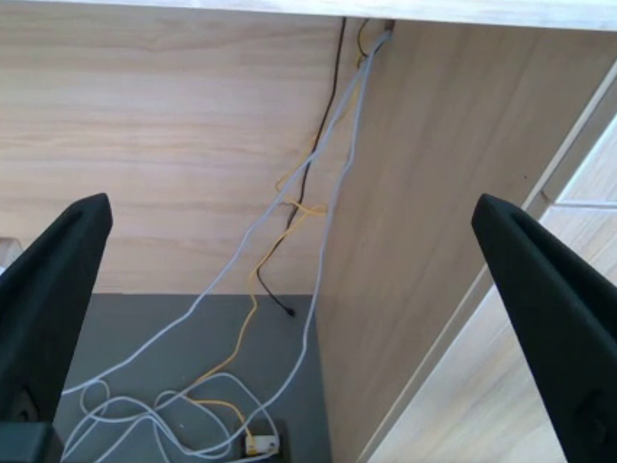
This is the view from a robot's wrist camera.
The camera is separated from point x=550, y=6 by 278 mm.
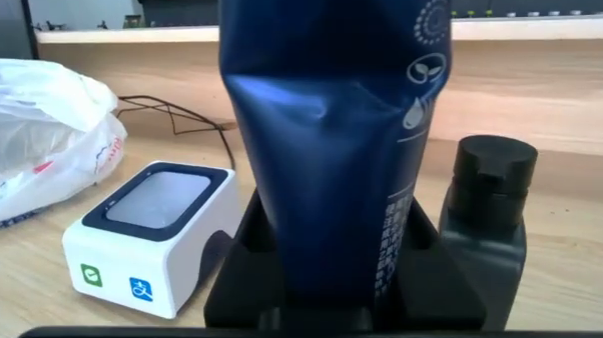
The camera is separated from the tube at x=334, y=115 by 47 mm.
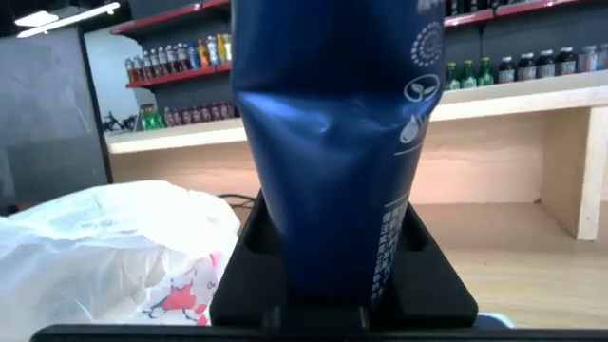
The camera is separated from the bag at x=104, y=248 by 386 mm.
